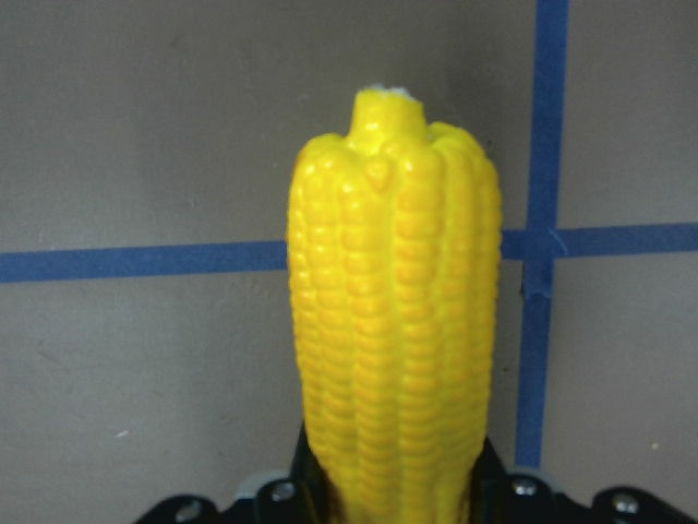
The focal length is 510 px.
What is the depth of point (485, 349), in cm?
11.0
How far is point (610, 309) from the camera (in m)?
0.177
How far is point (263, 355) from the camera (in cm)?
17.7
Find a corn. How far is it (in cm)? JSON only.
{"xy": [393, 328], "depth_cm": 9.9}
